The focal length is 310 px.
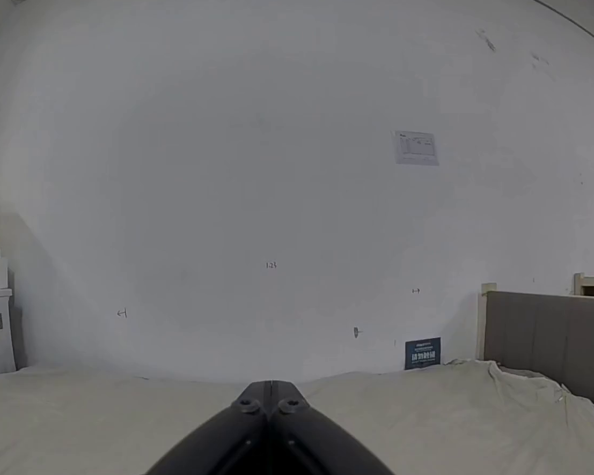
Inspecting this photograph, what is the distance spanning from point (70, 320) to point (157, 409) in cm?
70.4

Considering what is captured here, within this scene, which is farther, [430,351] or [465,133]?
[465,133]

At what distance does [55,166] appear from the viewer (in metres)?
1.16

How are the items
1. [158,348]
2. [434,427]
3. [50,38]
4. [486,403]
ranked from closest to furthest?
1. [434,427]
2. [486,403]
3. [158,348]
4. [50,38]

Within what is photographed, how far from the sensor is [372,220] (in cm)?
124.6

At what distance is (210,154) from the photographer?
122.6 centimetres

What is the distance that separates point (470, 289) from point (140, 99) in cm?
177.3

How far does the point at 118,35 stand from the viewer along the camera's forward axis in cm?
127.1

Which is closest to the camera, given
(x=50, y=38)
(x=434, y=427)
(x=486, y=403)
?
(x=434, y=427)

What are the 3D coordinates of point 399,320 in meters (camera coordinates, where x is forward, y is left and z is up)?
(1.207, -0.435, -0.345)

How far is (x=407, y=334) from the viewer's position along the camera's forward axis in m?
1.20

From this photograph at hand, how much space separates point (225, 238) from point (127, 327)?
0.57 metres

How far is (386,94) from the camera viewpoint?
4.332ft

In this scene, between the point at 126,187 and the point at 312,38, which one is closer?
the point at 126,187

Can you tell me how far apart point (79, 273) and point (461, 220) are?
1743mm

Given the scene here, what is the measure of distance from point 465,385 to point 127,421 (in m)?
1.08

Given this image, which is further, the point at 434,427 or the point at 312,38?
the point at 312,38

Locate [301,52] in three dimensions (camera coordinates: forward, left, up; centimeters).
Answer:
(132.0, -3.7, 90.7)

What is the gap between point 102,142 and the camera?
1.19 meters

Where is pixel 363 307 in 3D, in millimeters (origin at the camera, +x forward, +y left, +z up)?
(1202, -274, -282)

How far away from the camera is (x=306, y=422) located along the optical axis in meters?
0.08

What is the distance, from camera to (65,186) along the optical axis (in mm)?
1155

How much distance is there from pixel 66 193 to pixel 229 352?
106.5cm
